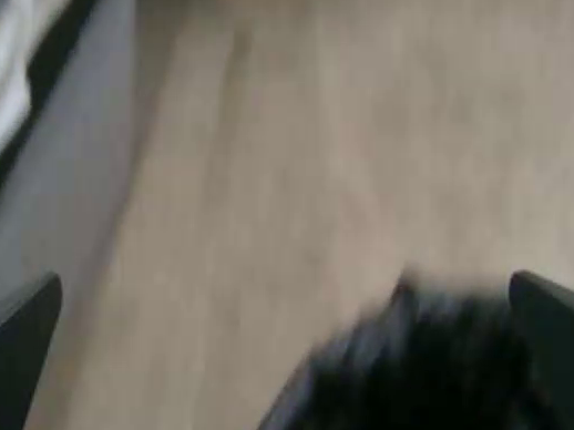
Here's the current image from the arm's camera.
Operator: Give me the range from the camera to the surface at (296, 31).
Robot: 1.238 meters
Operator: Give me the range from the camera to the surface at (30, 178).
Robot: 0.552 meters
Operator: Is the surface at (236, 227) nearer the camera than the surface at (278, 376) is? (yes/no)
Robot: No
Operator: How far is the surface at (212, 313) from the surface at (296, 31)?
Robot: 0.685 meters
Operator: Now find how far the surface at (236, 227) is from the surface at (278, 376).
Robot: 0.224 meters
